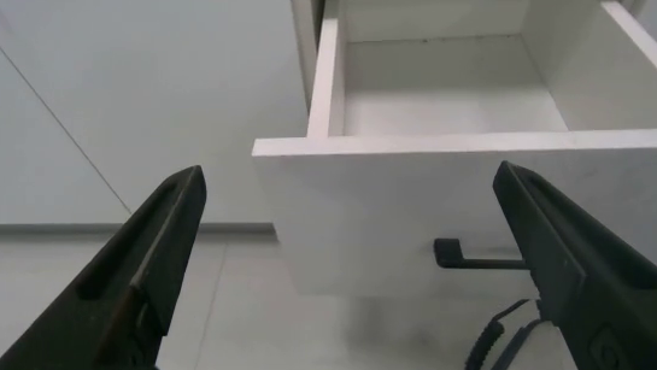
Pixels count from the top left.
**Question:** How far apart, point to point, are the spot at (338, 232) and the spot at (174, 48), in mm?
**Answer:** 335

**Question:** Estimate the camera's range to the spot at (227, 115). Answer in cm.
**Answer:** 56.4

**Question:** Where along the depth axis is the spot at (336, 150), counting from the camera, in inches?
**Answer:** 9.8

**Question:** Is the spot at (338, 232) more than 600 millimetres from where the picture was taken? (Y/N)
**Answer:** N

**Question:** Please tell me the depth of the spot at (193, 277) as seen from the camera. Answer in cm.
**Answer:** 81.0

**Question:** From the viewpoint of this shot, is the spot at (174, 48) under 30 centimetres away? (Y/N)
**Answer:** N

